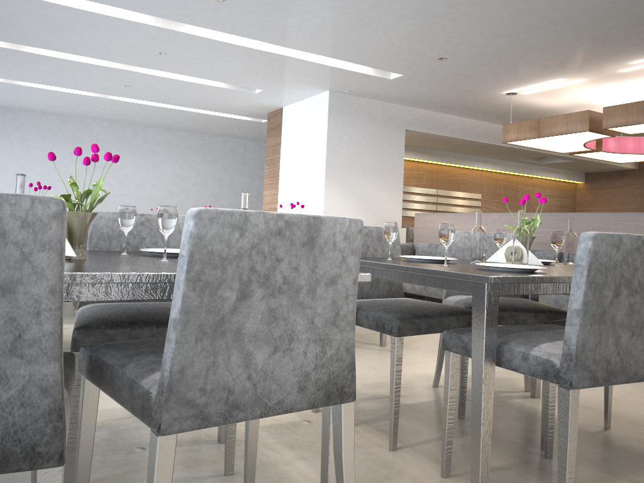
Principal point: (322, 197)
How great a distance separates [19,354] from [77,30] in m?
5.20

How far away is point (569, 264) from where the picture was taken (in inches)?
93.3

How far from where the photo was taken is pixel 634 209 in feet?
34.6

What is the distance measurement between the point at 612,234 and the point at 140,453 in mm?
1523

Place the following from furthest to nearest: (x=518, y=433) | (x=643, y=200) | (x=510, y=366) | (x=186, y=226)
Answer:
(x=643, y=200)
(x=518, y=433)
(x=510, y=366)
(x=186, y=226)

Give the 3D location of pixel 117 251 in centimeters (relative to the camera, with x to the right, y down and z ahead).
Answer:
(-64, 17, 174)

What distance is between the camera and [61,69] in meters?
6.66

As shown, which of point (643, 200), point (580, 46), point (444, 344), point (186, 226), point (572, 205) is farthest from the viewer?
point (572, 205)

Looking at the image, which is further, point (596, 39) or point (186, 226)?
point (596, 39)

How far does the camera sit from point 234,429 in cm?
164

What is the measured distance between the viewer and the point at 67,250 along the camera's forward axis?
1.26 m

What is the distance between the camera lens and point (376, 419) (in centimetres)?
218

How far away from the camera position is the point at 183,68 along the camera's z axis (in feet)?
20.9

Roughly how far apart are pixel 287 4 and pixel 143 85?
350 cm

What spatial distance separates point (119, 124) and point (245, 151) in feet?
8.13

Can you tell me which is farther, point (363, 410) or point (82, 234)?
point (363, 410)

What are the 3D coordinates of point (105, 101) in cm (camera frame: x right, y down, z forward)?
(-324, -144, 835)

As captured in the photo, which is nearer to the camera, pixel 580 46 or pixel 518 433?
pixel 518 433

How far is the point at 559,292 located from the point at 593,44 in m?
4.06

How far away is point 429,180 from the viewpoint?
9.55 meters

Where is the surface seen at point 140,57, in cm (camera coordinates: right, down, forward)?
(-196, -152, 602)

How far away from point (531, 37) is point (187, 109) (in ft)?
18.1

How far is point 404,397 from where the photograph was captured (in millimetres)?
2496
